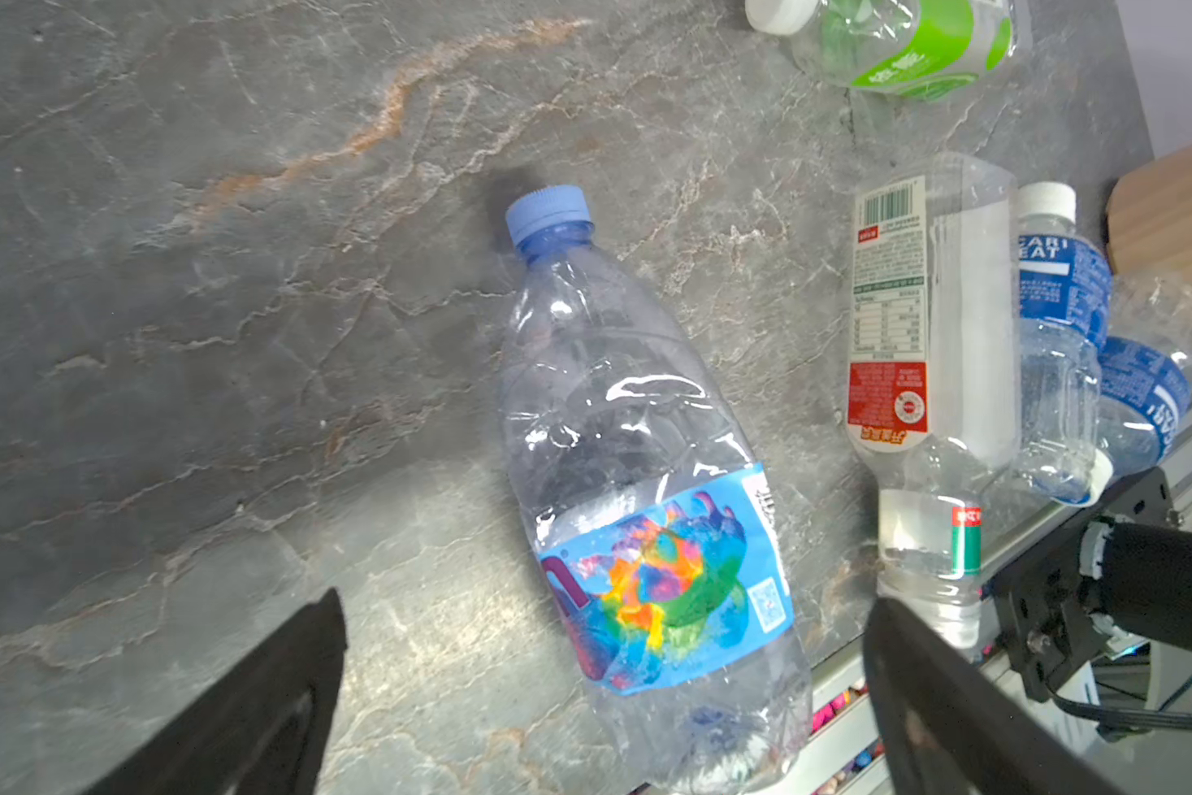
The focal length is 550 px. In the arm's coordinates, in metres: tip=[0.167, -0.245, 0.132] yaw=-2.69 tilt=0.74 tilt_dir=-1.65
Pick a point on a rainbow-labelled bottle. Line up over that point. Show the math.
Rainbow-labelled bottle: at (643, 487)
Spot straight below the gripper: (446, 520)
Gap right in the picture ≈ 0.054 m
Gap up in the picture ≈ 0.013 m
Picture right, in the arm's axes = (cos(yaw), sin(yaw)) = (cos(-2.69), sin(-2.69)) = (-0.900, -0.436)
Picture up, in the arm's axes = (-sin(yaw), cos(yaw)) = (0.436, -0.900)
Move = gap right × picture right + gap up × picture up = 0.054 × (-0.900, -0.436) + 0.013 × (0.436, -0.900) = (-0.043, -0.035) m
Goal = tip + move = (0.167, -0.245) + (-0.043, -0.035) = (0.124, -0.280) m
Length of the move = √((-0.043)² + (-0.035)²) = 0.055 m
Already lined up (within 0.02 m)? 0.055 ≥ 0.02, so no
